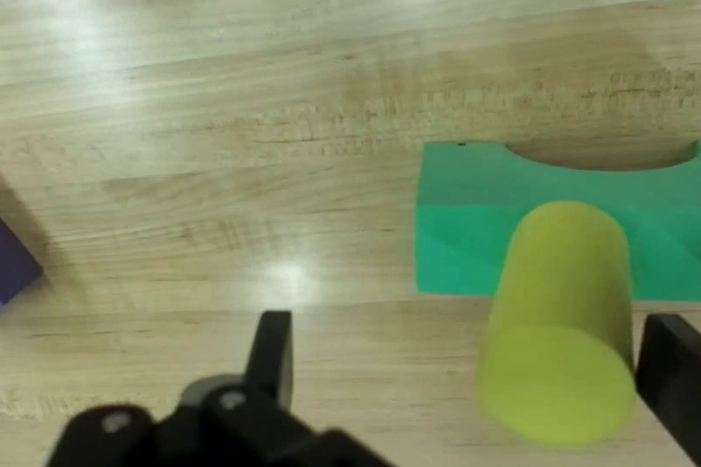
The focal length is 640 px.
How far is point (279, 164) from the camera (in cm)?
30.3
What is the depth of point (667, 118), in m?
0.267
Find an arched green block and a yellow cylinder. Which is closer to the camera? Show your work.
Arched green block: pixel (671, 204), depth ≈ 21.0 cm
Yellow cylinder: pixel (555, 385), depth ≈ 15.4 cm
Compare the depths: 15.4 < 21.0
Closer to the camera: yellow cylinder
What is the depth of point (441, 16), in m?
0.262
